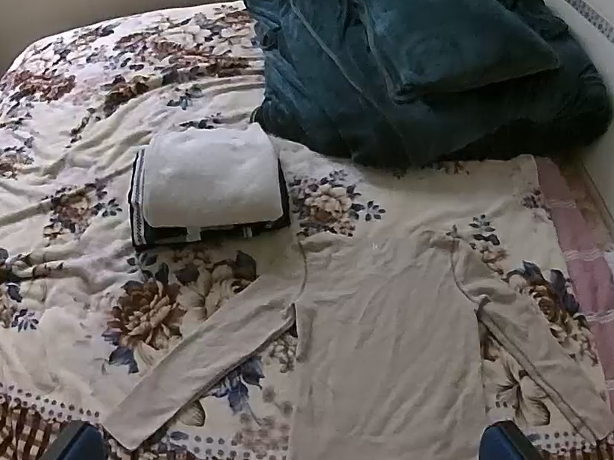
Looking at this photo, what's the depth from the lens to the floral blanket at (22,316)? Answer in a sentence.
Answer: Along the camera's viewing axis, the floral blanket at (22,316) is 87 centimetres out.
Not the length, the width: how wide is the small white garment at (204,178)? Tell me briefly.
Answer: The small white garment at (204,178) measures 27 centimetres across.
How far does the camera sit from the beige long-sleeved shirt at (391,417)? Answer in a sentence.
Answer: The beige long-sleeved shirt at (391,417) appears at a camera distance of 75 centimetres.
